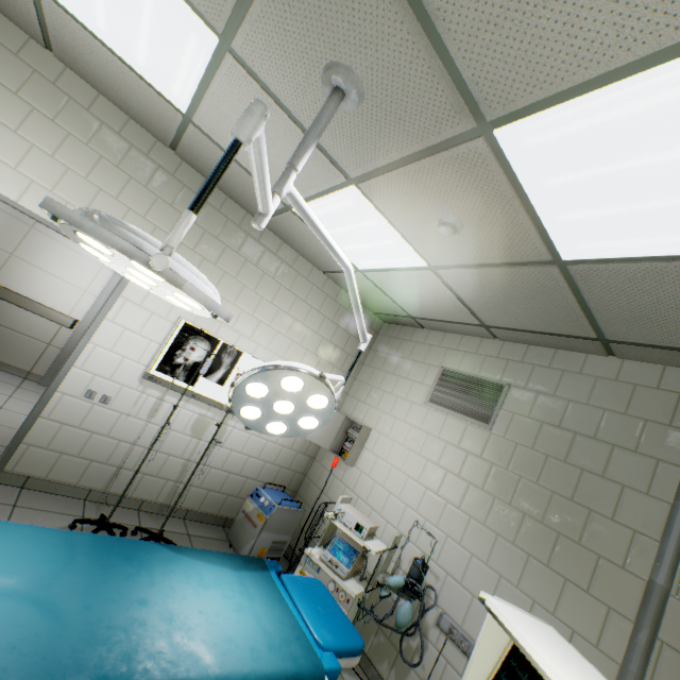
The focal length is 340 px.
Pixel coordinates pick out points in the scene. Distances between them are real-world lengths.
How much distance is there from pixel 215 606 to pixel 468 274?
2.60 metres

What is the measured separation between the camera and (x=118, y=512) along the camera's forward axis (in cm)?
333

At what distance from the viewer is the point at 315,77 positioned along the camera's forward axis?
170 centimetres

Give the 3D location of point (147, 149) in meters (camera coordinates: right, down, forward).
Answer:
(-1.79, -1.77, 3.15)

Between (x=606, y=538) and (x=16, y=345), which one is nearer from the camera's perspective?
(x=606, y=538)

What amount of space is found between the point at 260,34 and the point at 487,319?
108 inches

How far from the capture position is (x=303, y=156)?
5.16 ft

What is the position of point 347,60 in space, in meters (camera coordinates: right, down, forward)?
(0.04, -1.26, 1.53)

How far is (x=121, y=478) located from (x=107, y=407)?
763 millimetres

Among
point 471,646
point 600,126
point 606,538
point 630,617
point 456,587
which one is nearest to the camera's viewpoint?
point 600,126

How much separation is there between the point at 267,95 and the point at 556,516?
3466 mm

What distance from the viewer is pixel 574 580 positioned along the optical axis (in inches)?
91.0

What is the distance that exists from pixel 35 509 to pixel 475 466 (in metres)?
3.79

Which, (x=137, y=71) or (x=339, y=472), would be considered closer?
(x=137, y=71)

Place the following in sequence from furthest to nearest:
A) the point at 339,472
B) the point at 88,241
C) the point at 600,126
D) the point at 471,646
the point at 339,472 > the point at 471,646 > the point at 600,126 > the point at 88,241

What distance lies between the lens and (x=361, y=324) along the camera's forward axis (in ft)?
7.88

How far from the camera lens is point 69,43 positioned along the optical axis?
8.03 ft

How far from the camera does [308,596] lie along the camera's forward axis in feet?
6.37

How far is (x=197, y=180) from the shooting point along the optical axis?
341 cm

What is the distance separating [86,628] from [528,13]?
246 cm

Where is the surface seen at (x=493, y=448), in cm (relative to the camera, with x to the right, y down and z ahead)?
(140, 99, 310)

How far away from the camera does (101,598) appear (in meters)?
1.26

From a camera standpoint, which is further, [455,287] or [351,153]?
[455,287]
